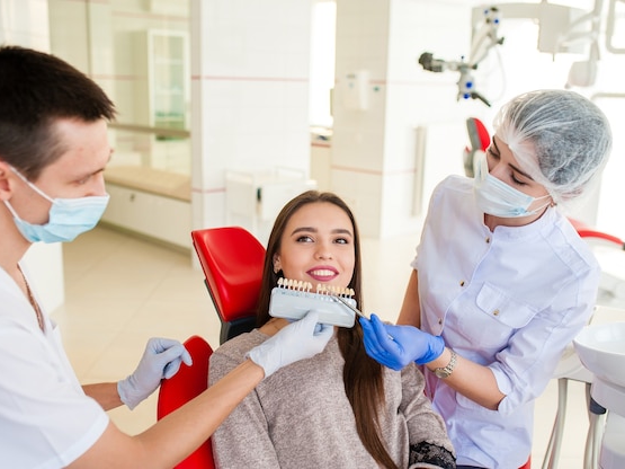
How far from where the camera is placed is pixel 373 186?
18.3ft

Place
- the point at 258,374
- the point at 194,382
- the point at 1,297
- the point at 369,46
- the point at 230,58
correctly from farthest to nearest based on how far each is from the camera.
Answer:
the point at 369,46 > the point at 230,58 > the point at 194,382 > the point at 258,374 > the point at 1,297

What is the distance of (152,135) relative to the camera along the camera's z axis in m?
5.13

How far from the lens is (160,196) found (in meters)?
5.06

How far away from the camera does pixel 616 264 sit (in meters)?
4.22

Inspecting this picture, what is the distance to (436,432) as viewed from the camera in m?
1.49

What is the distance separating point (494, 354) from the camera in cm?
157

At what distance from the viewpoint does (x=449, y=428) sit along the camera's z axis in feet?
5.24

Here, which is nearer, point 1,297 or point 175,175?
point 1,297

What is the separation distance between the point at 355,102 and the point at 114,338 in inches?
118

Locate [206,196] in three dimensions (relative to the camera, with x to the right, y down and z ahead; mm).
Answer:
(-744, -265, 4490)

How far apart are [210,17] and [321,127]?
2.79 meters

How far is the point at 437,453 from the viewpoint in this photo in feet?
4.73

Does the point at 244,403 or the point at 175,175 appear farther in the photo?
the point at 175,175

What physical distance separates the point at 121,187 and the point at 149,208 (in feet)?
1.57

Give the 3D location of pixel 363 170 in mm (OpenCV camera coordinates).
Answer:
(445, -559, 5618)

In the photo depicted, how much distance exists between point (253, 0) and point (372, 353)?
361 centimetres

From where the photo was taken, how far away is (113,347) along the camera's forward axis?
3.24 metres

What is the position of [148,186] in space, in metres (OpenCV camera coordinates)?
(-1.34, -0.39, 5.23)

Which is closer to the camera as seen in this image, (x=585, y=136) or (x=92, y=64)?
(x=585, y=136)

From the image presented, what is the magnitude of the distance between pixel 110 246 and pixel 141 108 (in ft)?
3.77

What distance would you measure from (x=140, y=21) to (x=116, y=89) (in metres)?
0.66

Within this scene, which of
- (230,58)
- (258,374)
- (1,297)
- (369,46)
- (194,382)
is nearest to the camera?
(1,297)
